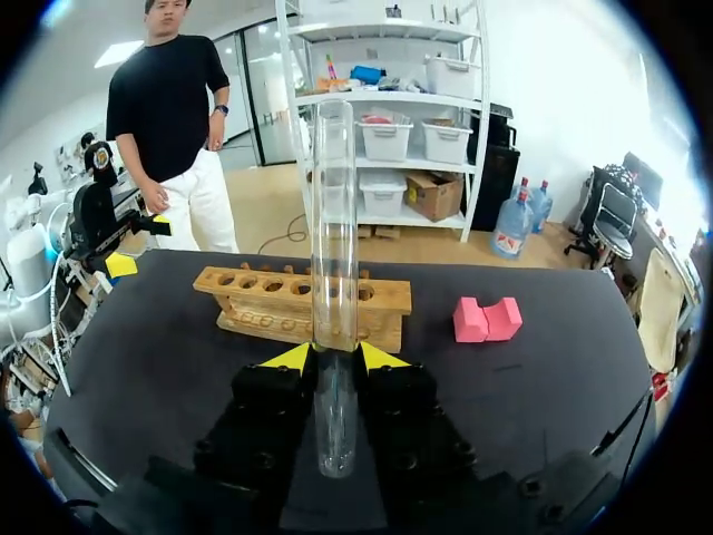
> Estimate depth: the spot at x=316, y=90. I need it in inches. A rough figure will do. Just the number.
44
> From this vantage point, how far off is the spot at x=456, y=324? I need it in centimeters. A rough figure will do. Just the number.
26
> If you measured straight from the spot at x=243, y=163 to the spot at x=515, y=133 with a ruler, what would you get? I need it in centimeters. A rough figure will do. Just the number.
379
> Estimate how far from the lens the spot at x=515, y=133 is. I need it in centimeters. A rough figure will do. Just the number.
121
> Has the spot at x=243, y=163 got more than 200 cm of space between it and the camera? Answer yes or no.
Yes.
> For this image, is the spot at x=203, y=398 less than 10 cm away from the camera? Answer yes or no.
No.
